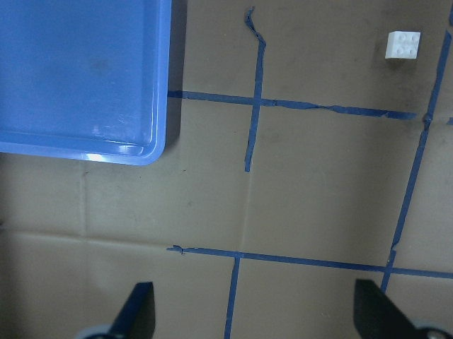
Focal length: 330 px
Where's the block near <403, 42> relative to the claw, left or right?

right

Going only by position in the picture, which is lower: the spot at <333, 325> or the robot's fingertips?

the spot at <333, 325>

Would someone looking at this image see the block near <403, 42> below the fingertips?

no

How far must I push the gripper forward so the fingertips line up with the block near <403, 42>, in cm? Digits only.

26.5

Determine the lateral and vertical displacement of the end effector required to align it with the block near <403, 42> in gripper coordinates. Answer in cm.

right 20.7, up 19.3

